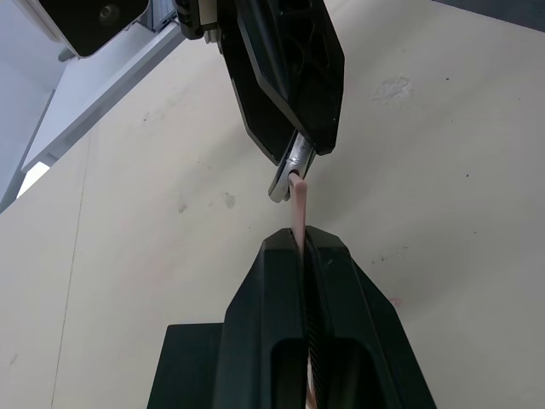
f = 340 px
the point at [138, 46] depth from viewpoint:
30.4 inches
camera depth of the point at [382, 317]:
2.6 inches
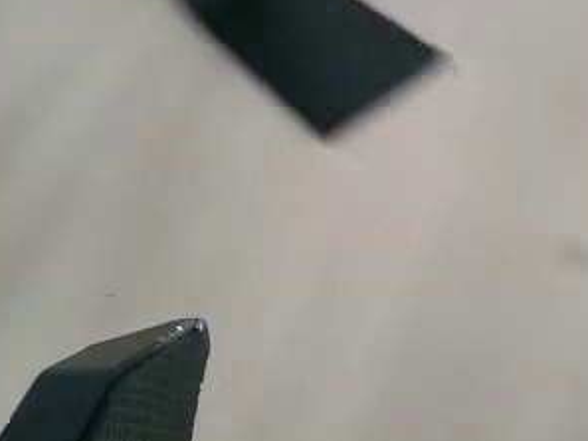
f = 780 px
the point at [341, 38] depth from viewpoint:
11.8 inches
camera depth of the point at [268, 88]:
11.7 inches
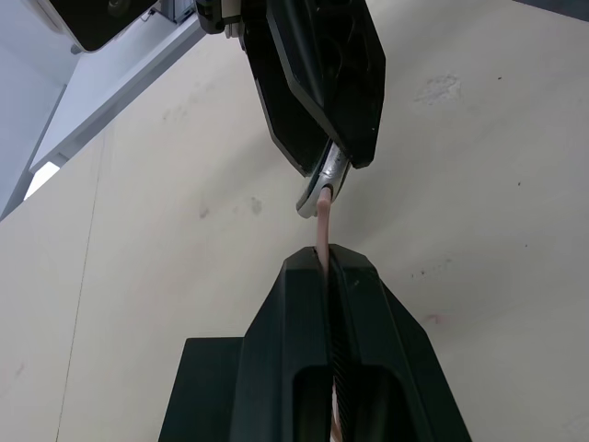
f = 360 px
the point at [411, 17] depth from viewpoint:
10.6 inches
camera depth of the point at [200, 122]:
15.2 inches
